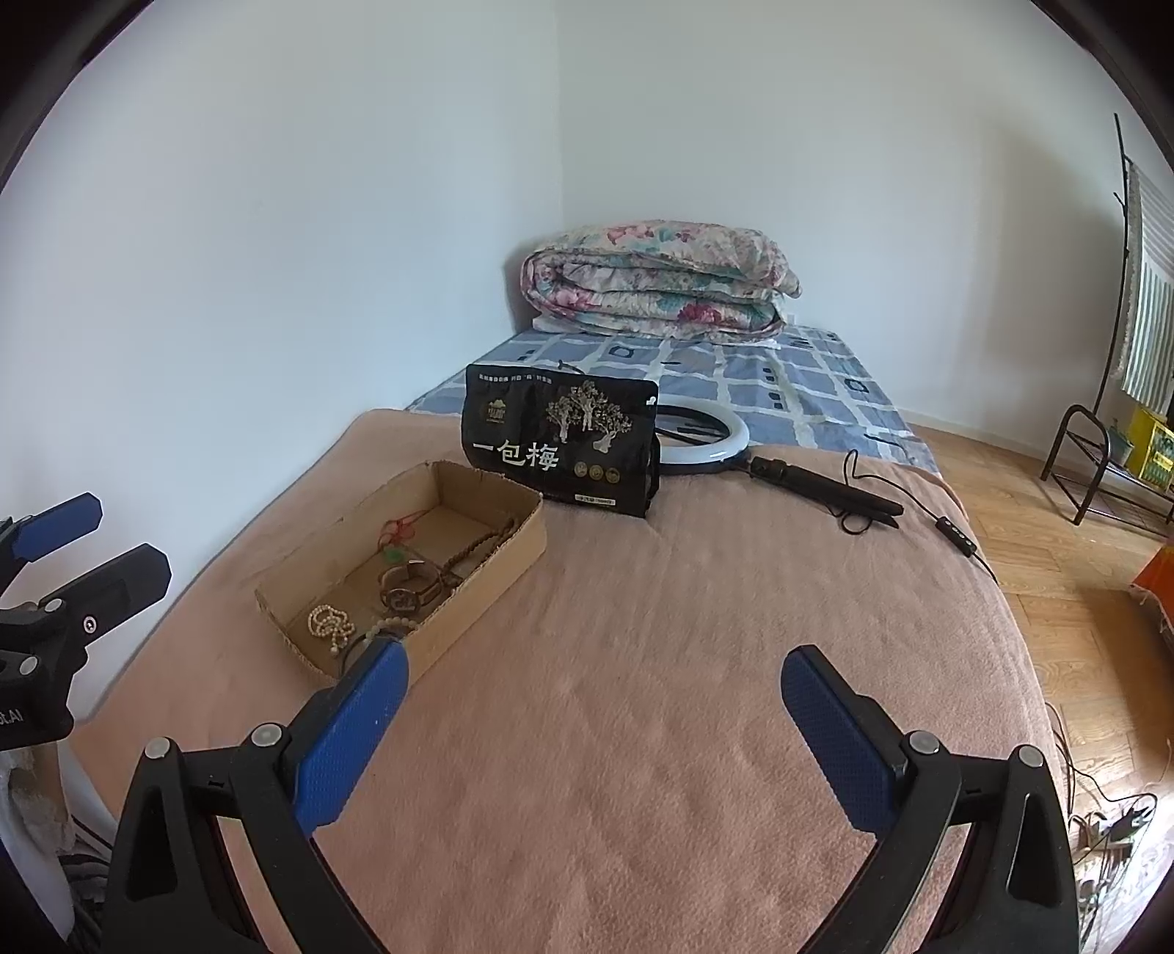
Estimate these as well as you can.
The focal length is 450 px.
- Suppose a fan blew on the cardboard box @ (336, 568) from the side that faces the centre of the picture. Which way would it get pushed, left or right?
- left
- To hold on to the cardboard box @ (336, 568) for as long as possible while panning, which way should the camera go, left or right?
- left
